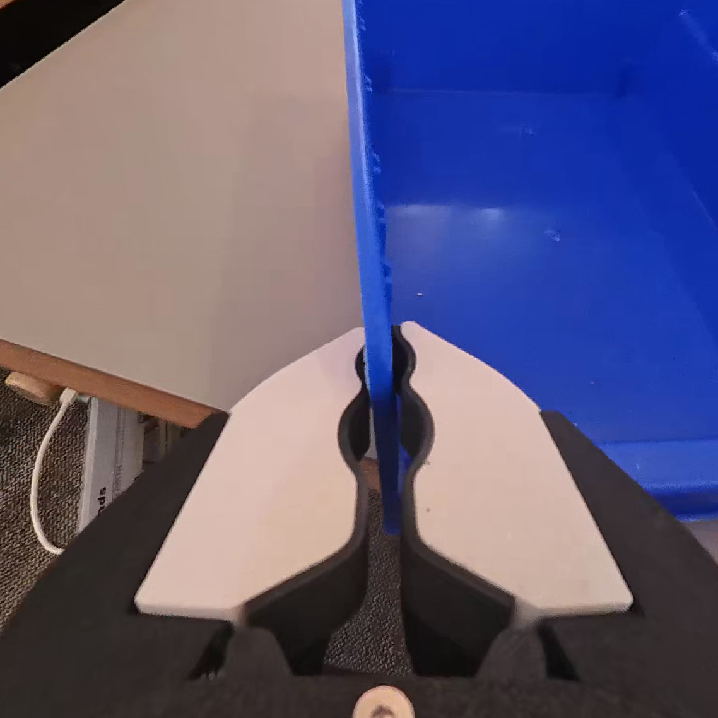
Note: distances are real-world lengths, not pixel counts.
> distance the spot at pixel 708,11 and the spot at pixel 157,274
0.319m
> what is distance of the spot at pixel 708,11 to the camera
0.266m
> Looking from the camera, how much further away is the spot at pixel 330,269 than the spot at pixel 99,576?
0.174m
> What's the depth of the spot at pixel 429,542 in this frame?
0.070m
